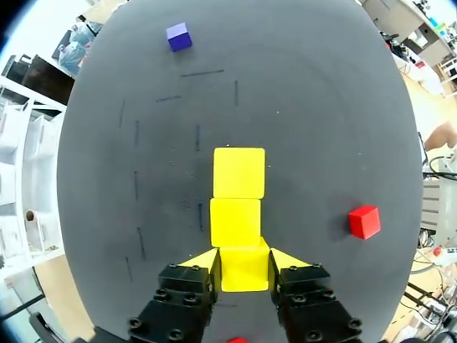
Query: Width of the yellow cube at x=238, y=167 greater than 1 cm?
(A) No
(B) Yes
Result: B
